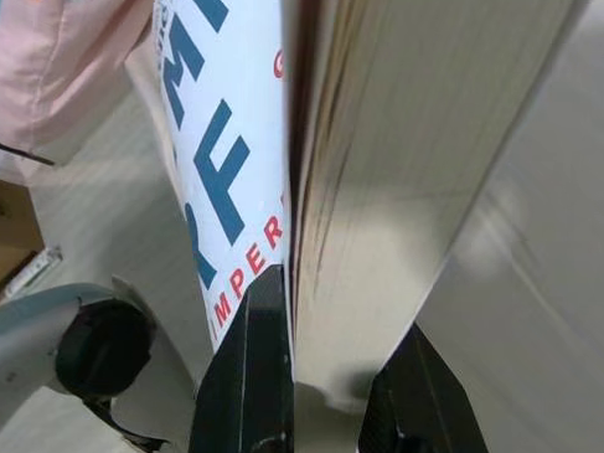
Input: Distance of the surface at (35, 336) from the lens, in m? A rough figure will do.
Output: 0.36 m
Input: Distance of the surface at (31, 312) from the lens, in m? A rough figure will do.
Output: 0.37 m
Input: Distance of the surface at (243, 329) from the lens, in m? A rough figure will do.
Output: 0.08 m
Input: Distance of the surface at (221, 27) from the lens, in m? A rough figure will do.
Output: 0.15 m
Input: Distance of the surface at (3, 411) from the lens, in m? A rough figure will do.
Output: 0.34 m
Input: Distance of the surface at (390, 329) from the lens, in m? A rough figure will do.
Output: 0.07 m
